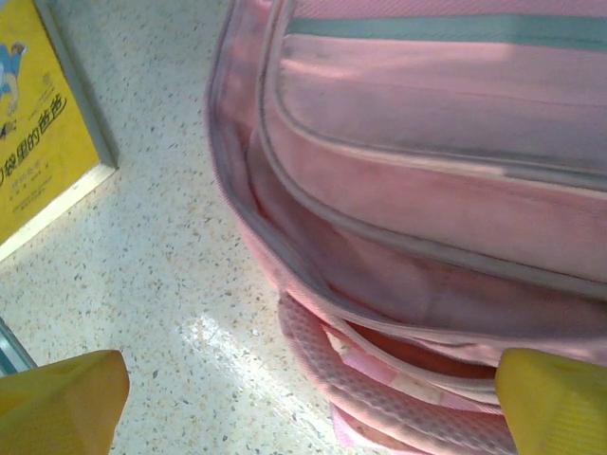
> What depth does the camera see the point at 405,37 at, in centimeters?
Its depth is about 15.1 cm.
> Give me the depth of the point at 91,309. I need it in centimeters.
Somewhere near 26.5 cm.
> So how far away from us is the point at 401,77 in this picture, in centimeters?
Around 14.9 cm.
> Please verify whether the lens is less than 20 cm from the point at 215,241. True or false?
false
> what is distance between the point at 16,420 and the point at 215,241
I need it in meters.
About 0.184 m apart.
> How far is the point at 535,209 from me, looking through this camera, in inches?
Maybe 5.0 in.
